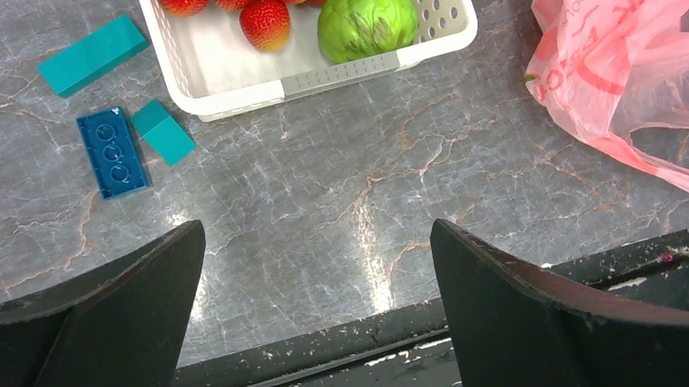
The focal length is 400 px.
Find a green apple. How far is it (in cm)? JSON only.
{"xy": [366, 17], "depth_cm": 26.6}
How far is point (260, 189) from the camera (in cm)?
31.7
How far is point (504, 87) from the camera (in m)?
0.364
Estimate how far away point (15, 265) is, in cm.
28.1
